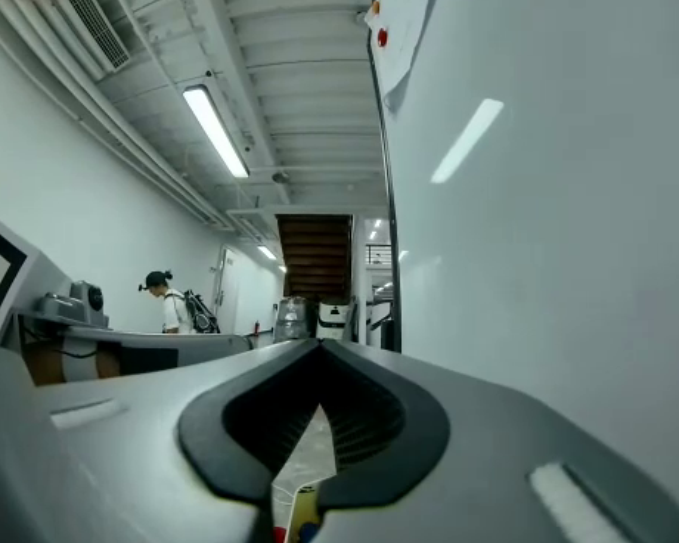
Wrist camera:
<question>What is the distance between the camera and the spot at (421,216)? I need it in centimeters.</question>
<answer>16.2 cm.</answer>
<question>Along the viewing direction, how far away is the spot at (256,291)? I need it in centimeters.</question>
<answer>458.3 cm.</answer>
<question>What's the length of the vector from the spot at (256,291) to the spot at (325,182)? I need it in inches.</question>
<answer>115.7 in.</answer>
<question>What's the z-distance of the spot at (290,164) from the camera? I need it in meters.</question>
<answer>2.329 m.</answer>
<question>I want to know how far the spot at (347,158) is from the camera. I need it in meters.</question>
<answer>2.247 m.</answer>
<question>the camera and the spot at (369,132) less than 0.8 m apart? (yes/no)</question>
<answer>No.</answer>
